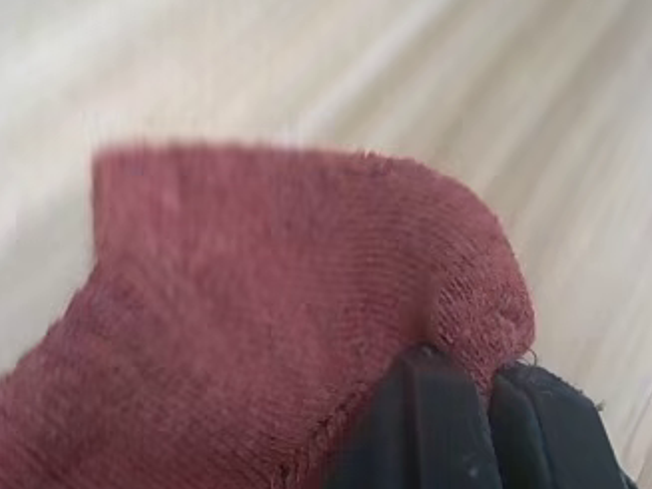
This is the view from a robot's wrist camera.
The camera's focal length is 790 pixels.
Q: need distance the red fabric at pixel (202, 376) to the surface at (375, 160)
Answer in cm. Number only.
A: 4.1
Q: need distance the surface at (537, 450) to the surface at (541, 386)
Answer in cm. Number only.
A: 1.4
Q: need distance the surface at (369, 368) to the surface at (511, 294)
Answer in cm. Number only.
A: 2.1
